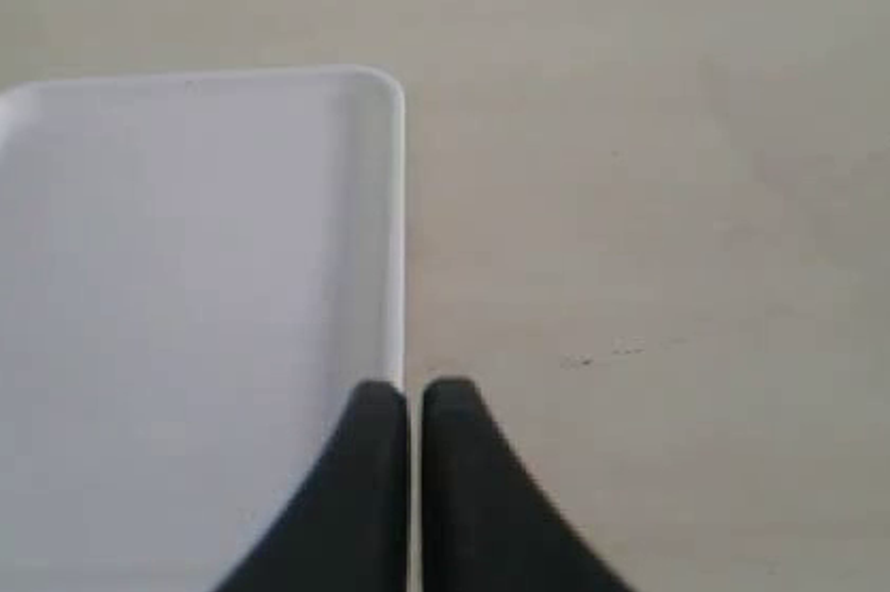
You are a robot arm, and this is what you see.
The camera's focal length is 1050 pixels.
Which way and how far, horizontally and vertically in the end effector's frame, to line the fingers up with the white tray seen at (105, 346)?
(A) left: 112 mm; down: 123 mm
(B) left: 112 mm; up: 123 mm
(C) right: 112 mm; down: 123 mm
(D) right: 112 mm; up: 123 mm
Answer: A
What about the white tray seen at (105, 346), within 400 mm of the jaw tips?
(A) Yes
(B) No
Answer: A
